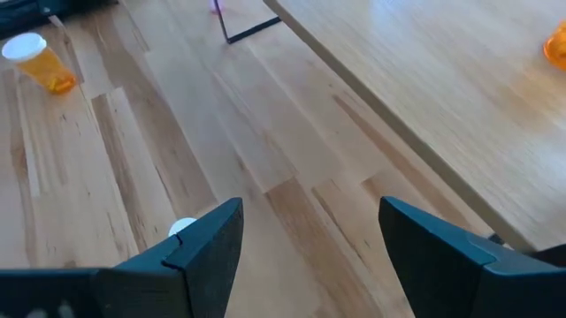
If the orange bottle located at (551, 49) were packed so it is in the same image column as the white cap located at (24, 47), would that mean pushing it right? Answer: no
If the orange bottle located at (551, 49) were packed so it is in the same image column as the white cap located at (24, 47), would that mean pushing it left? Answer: yes
